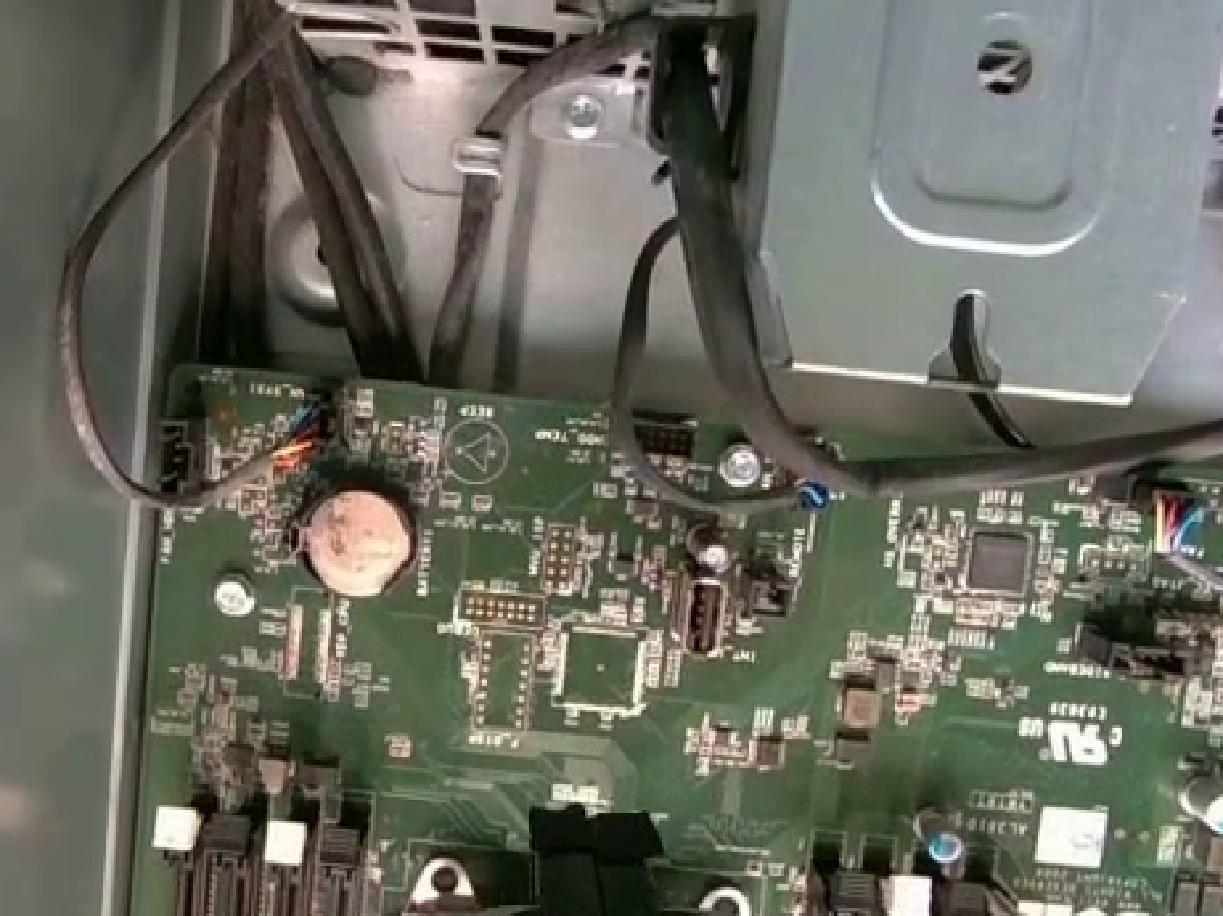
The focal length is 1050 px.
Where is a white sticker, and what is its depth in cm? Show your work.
Pixel: (1073, 835)
Opposite edges: (1040, 834), (1103, 841)
Span in pixels = √((1103 - 1040)² + (841 - 834)²) = 63 px
Real span ≈ 1.3 cm
Distance = focal length · real span / span in pixels = 1050 · 1.3 / 63 = 21.7 cm
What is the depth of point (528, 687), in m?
0.204
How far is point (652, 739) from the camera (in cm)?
20.5
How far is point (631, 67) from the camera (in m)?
0.192
